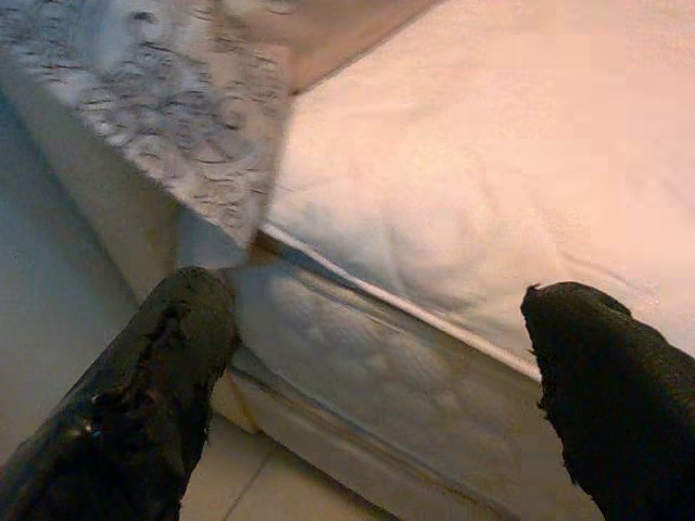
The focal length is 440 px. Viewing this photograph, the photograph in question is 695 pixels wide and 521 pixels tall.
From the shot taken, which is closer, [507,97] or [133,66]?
[133,66]

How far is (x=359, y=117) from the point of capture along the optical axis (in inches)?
17.57

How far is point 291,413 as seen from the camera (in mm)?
622

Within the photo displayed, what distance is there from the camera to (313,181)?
392 millimetres

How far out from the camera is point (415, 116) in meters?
0.438

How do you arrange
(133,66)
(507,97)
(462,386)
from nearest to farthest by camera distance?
(133,66) < (462,386) < (507,97)

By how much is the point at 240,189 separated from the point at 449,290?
181 mm

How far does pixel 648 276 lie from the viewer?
30.2 centimetres

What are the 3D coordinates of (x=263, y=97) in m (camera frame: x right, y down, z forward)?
(-0.073, -0.140, 0.381)

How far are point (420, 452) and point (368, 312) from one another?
0.662 feet

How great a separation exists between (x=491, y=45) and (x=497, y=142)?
9.75 inches

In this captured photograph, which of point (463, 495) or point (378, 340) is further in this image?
point (463, 495)

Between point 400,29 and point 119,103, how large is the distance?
451 mm

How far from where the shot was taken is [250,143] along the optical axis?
36.2cm

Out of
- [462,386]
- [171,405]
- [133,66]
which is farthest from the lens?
[462,386]

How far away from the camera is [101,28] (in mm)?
280

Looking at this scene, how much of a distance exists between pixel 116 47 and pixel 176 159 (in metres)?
0.078

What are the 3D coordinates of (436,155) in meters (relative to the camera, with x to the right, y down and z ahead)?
(0.078, -0.091, 0.392)

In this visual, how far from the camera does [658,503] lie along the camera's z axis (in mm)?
64

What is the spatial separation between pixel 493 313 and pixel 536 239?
64 millimetres

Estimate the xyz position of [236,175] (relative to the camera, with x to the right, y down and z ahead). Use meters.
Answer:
(-0.088, -0.066, 0.347)

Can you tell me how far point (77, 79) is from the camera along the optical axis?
0.931 feet
